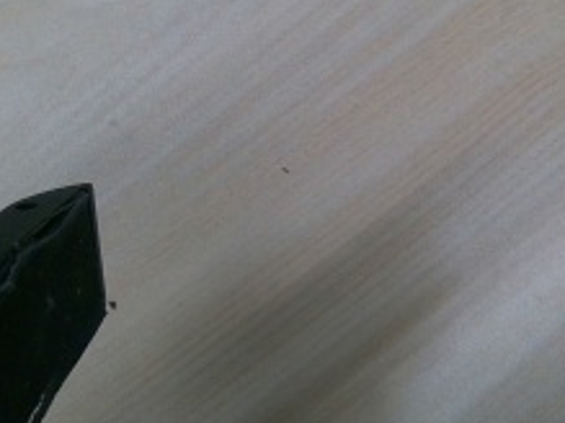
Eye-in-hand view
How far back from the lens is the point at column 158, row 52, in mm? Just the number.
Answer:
143
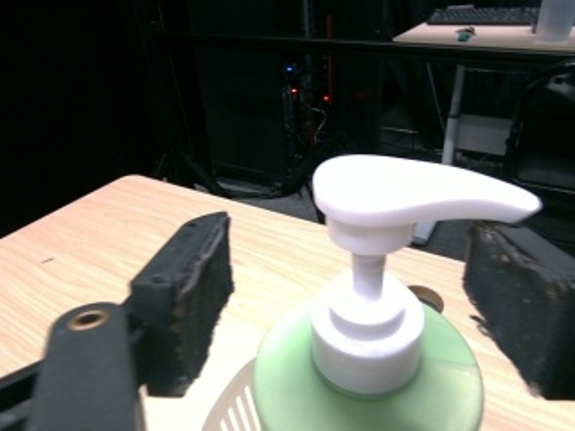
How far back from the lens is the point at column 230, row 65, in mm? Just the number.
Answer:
1560
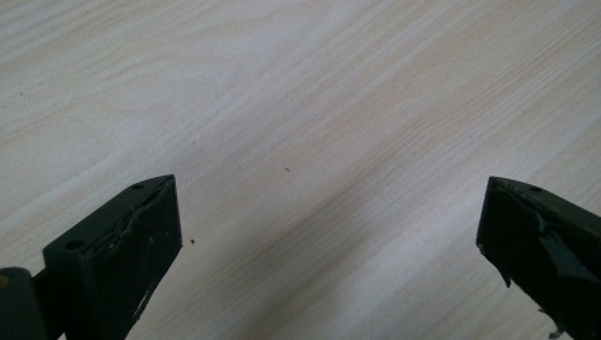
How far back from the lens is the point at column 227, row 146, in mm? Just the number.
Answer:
142
